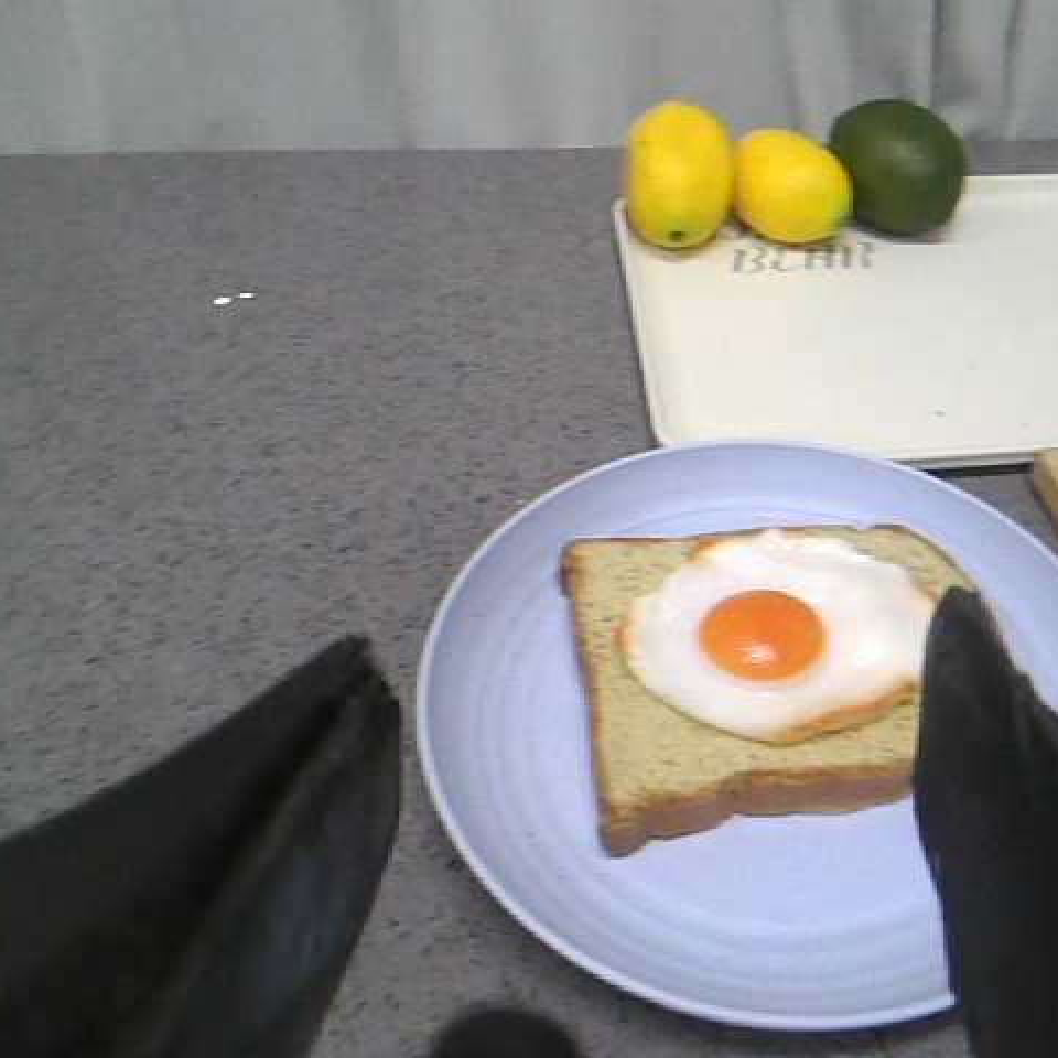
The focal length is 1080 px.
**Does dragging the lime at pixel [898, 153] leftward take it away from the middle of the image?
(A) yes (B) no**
B

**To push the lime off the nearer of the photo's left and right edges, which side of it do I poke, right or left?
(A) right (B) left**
B

